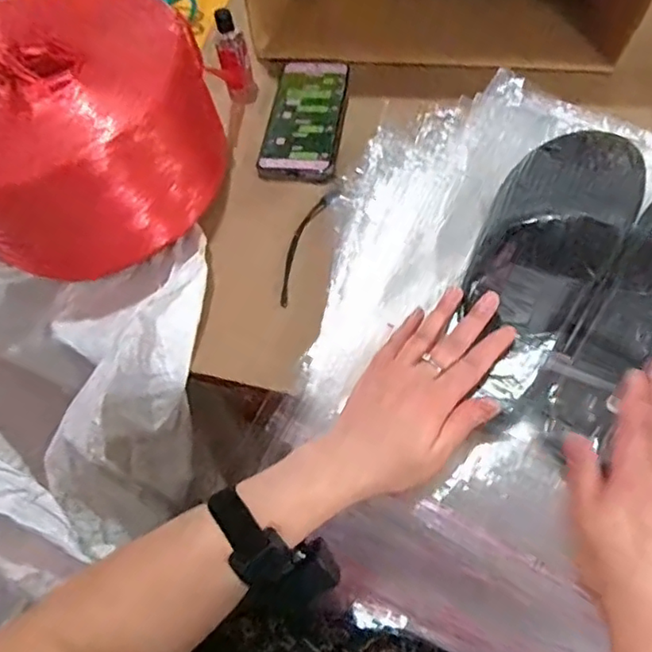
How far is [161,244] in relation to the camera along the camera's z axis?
21.89 inches

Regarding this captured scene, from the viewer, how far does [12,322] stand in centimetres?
61.6

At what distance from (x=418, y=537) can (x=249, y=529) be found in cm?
13.1

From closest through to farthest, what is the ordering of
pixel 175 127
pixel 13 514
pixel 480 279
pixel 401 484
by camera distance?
pixel 401 484, pixel 480 279, pixel 175 127, pixel 13 514

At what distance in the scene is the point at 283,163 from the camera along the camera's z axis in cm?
59.8

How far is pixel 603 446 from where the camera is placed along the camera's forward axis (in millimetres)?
408

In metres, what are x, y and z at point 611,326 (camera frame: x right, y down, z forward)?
(0.217, 0.001, 0.438)

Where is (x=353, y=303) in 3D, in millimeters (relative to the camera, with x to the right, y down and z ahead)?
(25, -19, 502)

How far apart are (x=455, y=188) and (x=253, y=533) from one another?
0.326 m

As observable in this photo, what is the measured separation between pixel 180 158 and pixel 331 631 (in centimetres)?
41.3

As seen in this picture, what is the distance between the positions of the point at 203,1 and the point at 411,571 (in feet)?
2.258

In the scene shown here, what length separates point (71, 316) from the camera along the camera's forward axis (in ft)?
1.789

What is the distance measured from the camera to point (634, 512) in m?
0.379

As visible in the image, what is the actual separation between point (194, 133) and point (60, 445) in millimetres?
304

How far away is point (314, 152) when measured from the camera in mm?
604

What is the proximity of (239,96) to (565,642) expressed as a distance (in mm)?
628

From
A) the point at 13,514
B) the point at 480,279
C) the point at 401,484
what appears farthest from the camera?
the point at 13,514

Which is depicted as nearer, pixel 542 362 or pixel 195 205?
pixel 542 362

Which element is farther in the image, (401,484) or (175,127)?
(175,127)

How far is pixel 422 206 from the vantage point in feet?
1.707

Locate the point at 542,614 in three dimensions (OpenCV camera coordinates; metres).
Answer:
(0.163, 0.215, 0.434)

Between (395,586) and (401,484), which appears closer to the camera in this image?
(401,484)

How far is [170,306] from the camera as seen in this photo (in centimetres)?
50.8
